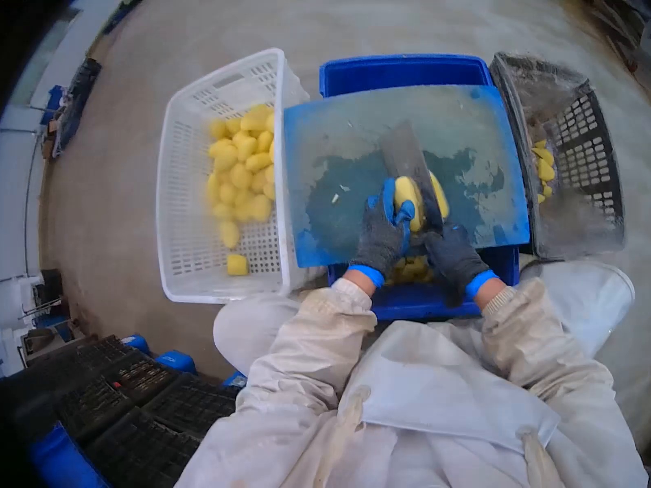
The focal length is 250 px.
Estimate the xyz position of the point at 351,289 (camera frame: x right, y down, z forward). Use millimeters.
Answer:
(34, 60, 322)

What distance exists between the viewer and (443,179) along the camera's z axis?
0.411 metres

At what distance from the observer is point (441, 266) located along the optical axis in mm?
320

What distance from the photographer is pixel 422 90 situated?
40.9 cm

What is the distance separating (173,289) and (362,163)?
594 millimetres

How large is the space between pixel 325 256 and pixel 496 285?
0.307 meters

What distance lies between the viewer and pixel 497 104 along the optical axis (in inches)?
14.71

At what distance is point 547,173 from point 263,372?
94.6 centimetres

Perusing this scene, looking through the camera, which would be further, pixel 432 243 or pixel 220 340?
pixel 220 340

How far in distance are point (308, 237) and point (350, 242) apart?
0.268 ft

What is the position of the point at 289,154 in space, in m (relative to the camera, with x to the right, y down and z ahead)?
(-0.076, -0.181, 0.486)

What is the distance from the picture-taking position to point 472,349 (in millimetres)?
345

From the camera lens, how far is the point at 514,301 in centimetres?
23.0

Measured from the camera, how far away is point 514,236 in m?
0.378

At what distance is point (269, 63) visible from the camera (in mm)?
521

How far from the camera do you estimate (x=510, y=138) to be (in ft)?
1.219

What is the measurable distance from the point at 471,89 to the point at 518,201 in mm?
258

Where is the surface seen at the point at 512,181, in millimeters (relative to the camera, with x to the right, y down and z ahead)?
(356, -129, 375)

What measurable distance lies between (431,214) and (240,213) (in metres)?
0.662
